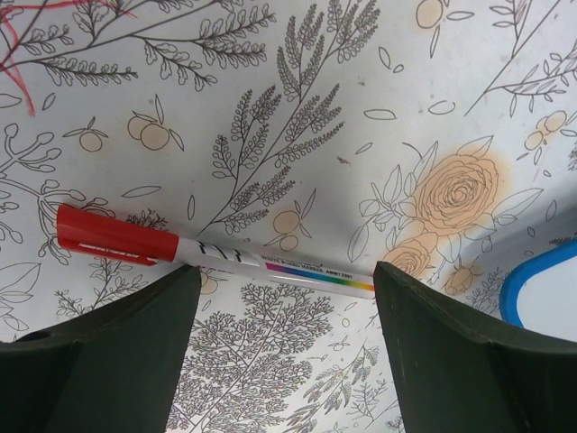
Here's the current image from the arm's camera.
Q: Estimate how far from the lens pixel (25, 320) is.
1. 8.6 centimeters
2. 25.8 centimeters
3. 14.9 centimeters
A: 3.
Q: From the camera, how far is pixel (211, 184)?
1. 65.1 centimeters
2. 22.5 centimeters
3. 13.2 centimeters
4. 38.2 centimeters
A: 3.
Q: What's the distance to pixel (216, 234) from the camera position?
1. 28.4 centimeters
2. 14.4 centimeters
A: 2.
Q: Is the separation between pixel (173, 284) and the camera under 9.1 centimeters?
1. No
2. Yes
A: 1.
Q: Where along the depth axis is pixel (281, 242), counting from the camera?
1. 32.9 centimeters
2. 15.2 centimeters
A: 2.
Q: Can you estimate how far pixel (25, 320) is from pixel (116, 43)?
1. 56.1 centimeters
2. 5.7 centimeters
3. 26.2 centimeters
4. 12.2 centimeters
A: 4.
